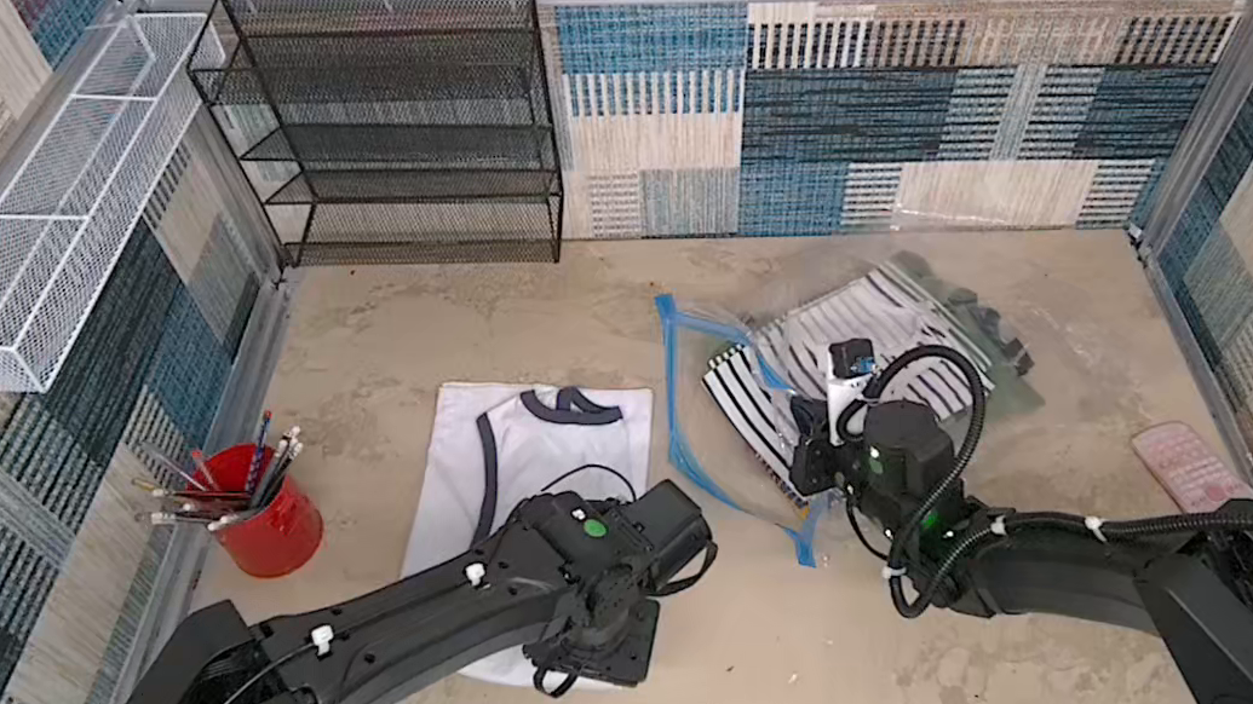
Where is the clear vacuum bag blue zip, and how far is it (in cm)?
(868, 390), 78.5 cm
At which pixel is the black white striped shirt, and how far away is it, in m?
(906, 341), 1.077 m
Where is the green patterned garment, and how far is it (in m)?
(1007, 355), 1.089 m
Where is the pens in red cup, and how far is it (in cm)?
(249, 500), 90.2 cm
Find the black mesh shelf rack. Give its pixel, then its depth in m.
(366, 125), 1.119 m
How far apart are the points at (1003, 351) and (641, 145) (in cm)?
50.5
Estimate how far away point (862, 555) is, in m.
0.942
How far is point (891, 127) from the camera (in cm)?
114.2
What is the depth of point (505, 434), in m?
1.030
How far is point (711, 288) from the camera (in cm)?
120.4
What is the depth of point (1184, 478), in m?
0.982
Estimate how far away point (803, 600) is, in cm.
91.5
